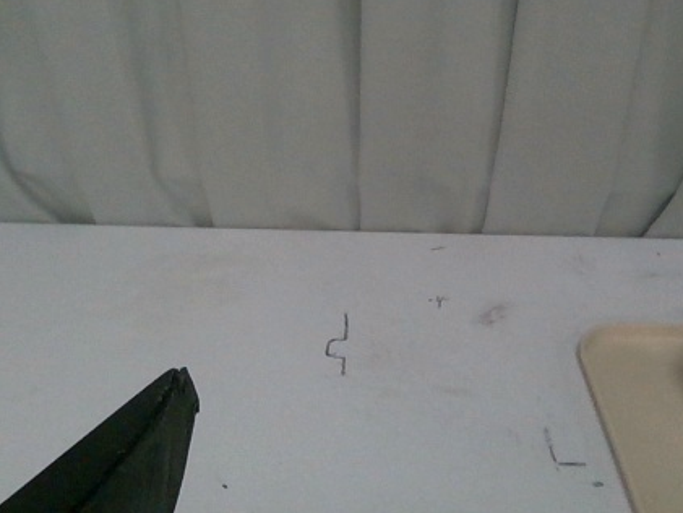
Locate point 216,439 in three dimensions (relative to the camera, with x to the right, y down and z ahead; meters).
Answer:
(-0.079, 0.116, 0.421)

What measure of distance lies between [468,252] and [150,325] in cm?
28.3

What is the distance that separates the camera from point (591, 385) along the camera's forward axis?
44.2 cm

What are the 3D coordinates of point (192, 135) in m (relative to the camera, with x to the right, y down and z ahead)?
(-0.129, -0.105, 0.570)

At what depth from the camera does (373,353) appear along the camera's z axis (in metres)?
0.48

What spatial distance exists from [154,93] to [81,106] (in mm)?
62

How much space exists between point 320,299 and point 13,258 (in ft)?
0.95

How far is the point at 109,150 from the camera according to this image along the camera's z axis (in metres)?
0.58

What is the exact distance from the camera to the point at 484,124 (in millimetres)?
534

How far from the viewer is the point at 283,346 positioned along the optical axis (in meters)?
0.49

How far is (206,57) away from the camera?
1.675ft

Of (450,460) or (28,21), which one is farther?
(28,21)

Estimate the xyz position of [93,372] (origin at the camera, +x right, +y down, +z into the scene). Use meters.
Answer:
(-0.177, 0.083, 0.479)

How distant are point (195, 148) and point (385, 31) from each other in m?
0.20

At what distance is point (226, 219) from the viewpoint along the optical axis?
629 mm

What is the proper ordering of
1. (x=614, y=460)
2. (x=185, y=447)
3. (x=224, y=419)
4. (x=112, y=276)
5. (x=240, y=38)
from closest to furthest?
(x=185, y=447) < (x=614, y=460) < (x=224, y=419) < (x=240, y=38) < (x=112, y=276)

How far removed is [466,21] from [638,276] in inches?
10.65

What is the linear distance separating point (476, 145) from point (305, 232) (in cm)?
18.5

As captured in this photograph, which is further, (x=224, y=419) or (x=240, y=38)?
(x=240, y=38)

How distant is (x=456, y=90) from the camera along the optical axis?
1.687ft

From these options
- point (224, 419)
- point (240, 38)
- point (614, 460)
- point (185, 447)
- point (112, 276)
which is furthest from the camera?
point (112, 276)

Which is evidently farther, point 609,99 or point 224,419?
point 609,99

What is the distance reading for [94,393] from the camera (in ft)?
1.51
